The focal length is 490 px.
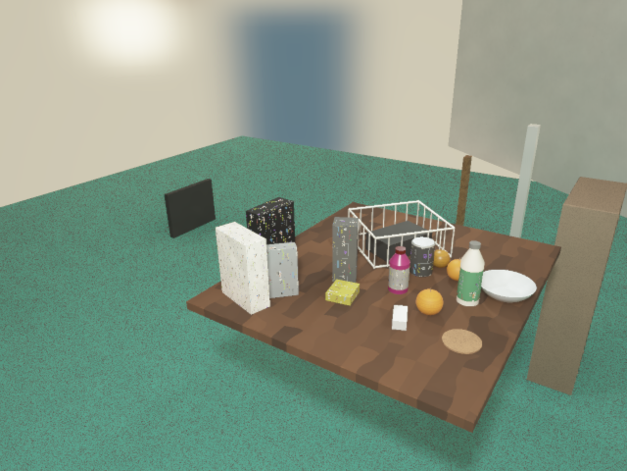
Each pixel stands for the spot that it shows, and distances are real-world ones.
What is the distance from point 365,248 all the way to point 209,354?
1369mm

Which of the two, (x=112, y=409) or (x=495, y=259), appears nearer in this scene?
(x=495, y=259)

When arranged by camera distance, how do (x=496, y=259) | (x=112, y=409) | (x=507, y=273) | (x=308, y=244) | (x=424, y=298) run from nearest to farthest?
(x=424, y=298) < (x=507, y=273) < (x=496, y=259) < (x=308, y=244) < (x=112, y=409)

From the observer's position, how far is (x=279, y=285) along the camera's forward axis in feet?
4.737

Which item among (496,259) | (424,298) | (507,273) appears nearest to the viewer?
(424,298)

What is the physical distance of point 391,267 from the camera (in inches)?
56.90

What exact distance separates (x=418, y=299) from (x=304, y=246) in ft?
1.813

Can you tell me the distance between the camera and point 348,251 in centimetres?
148.8

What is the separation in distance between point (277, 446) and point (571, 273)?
1.498 m

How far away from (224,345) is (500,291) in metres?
1.746

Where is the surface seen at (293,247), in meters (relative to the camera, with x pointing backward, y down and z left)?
(-1.405, 0.035, 0.058)

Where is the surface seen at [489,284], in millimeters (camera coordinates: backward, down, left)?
(-1487, 148, -535)

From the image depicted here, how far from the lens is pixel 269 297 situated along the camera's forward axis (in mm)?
1455

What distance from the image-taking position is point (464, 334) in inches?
50.16

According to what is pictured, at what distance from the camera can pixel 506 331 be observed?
1.289 meters

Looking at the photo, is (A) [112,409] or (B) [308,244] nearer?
(B) [308,244]

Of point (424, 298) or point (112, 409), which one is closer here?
point (424, 298)

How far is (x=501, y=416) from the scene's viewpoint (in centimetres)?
225.8

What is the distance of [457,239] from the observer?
1.806 meters

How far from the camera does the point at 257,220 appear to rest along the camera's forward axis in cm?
149.0

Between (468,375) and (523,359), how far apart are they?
1.705 m

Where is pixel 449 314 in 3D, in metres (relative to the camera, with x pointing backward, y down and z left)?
(-1.364, 0.220, -0.379)

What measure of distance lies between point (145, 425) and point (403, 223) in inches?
59.07
